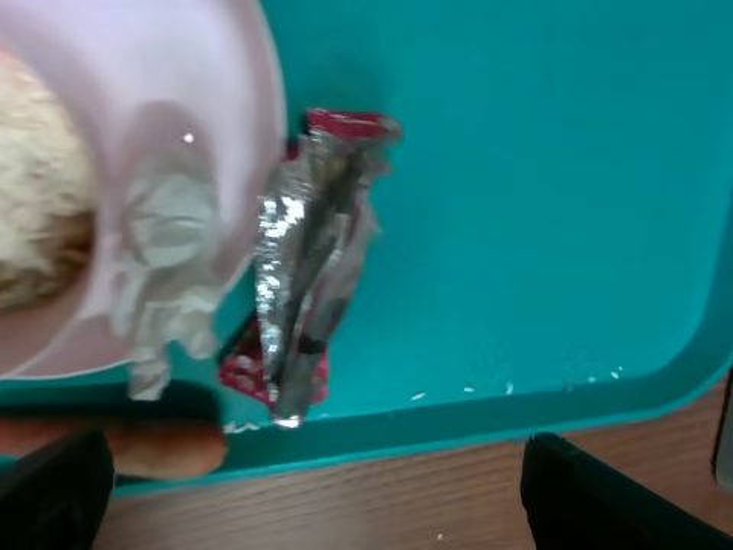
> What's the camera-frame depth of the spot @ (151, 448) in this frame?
Roughly 0.198 m.
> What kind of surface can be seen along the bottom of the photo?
A brown wood-grain surface
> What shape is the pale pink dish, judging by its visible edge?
Round
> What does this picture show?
A teal tray holds a pale pink dish with food remains and a crumpled white tissue, next to a torn silver-and-red wrapper and a reddish-orange, rounded-ended object, with dark gripper fingers at the bottom edge.
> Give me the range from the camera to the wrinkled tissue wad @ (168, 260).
The wrinkled tissue wad @ (168, 260) sits about 0.163 m away.
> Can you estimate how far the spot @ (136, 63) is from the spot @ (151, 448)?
Close to 0.151 m.
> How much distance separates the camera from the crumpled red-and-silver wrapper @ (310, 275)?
The crumpled red-and-silver wrapper @ (310, 275) sits about 0.171 m away.
